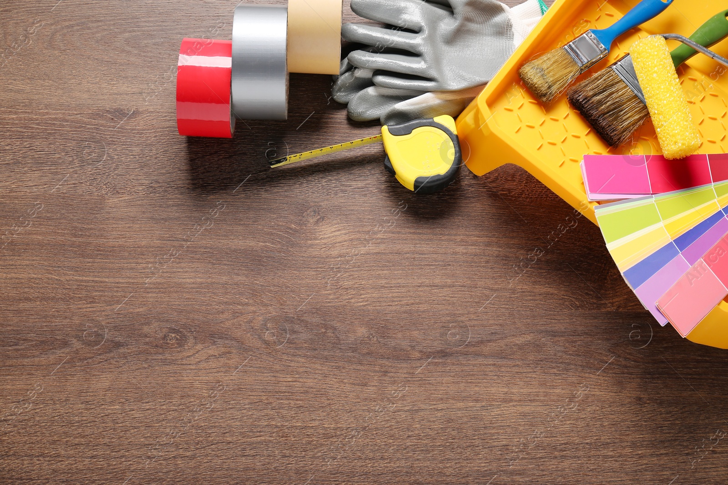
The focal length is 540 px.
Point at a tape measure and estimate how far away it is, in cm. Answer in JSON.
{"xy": [408, 152], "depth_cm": 50.2}
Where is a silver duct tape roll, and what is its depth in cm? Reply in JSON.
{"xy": [259, 62], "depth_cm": 47.6}
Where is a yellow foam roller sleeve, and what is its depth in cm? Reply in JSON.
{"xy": [664, 98], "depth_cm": 43.5}
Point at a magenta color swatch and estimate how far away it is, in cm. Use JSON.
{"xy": [617, 174], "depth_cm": 45.6}
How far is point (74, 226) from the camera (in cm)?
50.5
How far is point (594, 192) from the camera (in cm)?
45.3
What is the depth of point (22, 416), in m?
0.484
